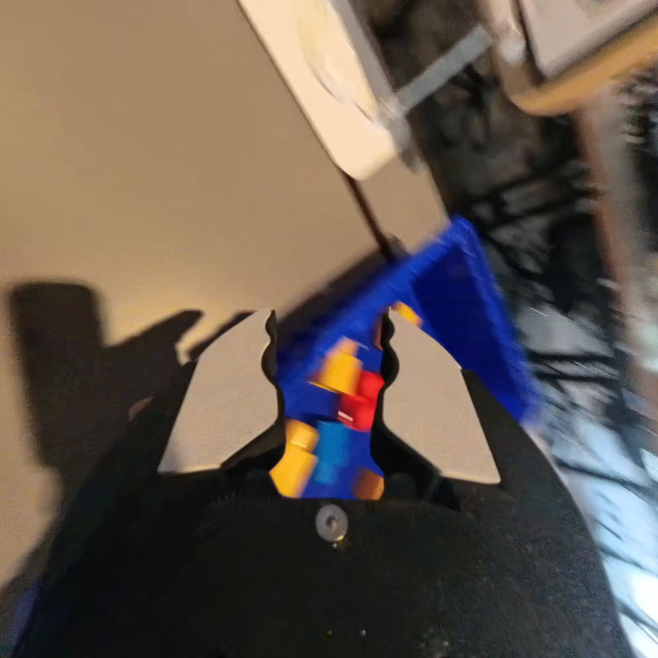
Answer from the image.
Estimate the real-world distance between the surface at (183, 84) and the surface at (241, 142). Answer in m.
0.059 m
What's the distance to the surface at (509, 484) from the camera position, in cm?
6.1 cm
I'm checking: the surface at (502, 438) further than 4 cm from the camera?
Yes
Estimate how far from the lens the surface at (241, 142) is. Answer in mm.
268 mm
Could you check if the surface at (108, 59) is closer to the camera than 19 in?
Yes
